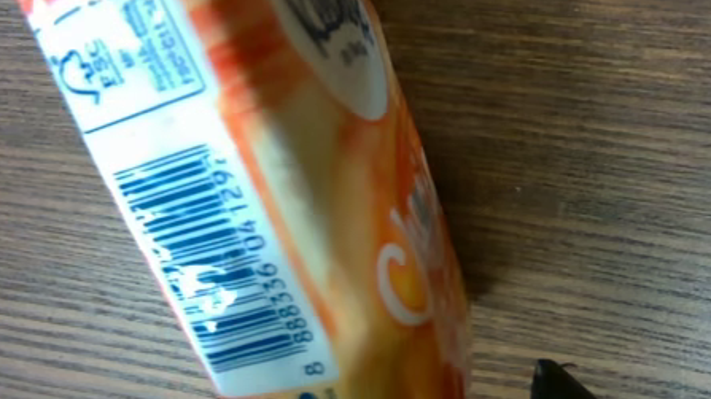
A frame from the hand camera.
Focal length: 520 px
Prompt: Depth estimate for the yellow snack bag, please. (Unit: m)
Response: 0.048 meters

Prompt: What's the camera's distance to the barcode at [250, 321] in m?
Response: 0.057 meters

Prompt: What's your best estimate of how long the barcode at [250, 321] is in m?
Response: 0.025 meters

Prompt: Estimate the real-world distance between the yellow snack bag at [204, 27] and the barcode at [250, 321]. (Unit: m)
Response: 0.031 meters

